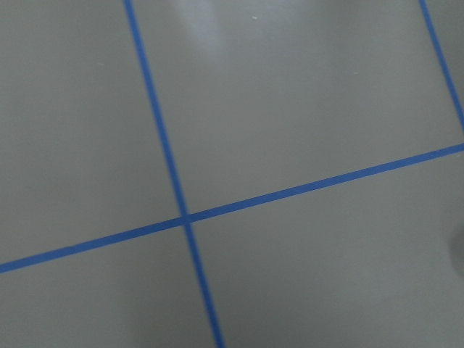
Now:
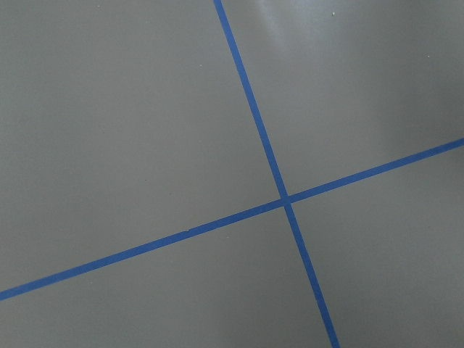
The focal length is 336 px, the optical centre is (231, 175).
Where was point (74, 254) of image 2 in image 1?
out of view
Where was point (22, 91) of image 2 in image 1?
out of view
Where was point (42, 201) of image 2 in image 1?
out of view
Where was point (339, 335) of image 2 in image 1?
out of view
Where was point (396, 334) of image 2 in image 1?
out of view
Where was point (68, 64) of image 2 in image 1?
out of view
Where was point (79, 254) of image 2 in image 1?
out of view
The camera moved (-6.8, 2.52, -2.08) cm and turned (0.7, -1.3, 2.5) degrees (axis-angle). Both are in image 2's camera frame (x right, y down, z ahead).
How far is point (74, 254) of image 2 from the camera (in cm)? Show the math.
Same point in image 1: out of view, so can't triangulate
Depth by eye ≈ 41.6 cm
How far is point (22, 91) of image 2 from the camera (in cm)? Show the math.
Same point in image 1: out of view, so can't triangulate
Depth by eye ≈ 43.3 cm
